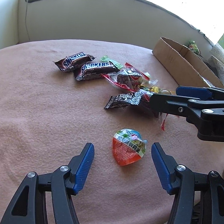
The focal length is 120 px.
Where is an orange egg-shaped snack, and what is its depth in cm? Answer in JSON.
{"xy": [128, 150], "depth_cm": 12.4}
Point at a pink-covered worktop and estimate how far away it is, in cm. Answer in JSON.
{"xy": [28, 121], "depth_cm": 11.6}
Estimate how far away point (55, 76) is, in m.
0.171
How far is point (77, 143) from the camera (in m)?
0.125
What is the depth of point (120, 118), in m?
0.163
